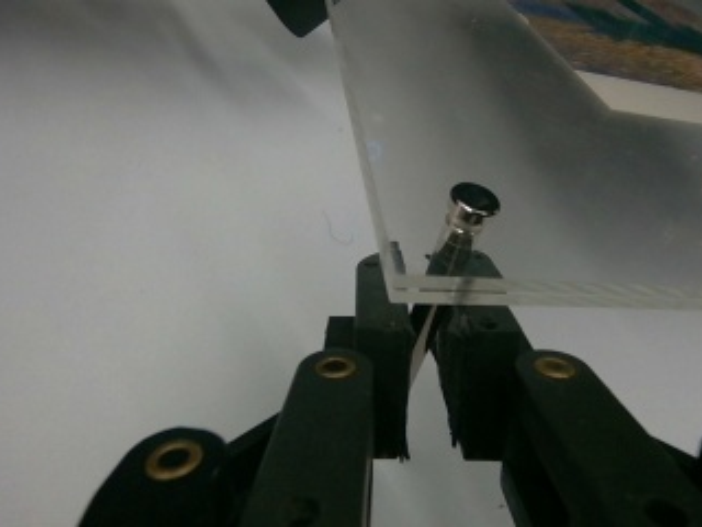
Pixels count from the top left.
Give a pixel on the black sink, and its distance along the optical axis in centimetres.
not in this picture
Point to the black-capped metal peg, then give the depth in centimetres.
(470, 207), 8 centimetres
